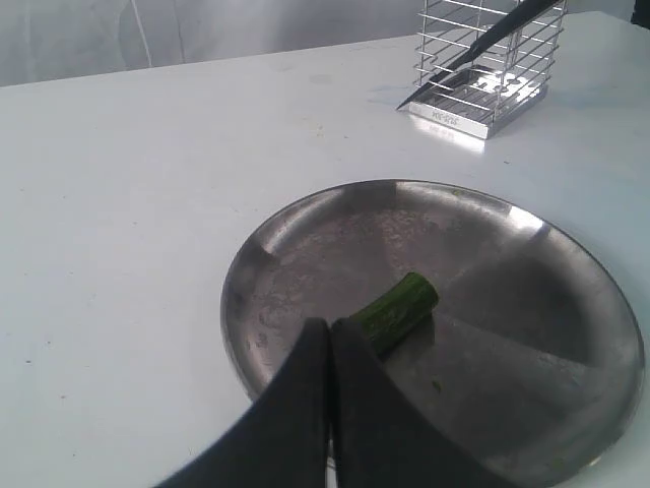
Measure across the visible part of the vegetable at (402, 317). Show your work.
Physical span: about 2.8 cm
Endpoints: (384, 293), (412, 331)
Span in pixels = sqrt((412 - 384)^2 + (331 - 293)^2) = 47 px
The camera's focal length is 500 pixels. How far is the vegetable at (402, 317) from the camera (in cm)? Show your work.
Distance from the camera = focal length * physical span / span in pixels = 500 * 2.8 / 47 = 29.8 cm
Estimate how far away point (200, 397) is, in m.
0.278
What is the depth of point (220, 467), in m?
0.063
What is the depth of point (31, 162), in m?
0.471
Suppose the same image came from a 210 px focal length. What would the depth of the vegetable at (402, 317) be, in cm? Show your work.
Distance from the camera = focal length * physical span / span in pixels = 210 * 2.8 / 47 = 12.5 cm
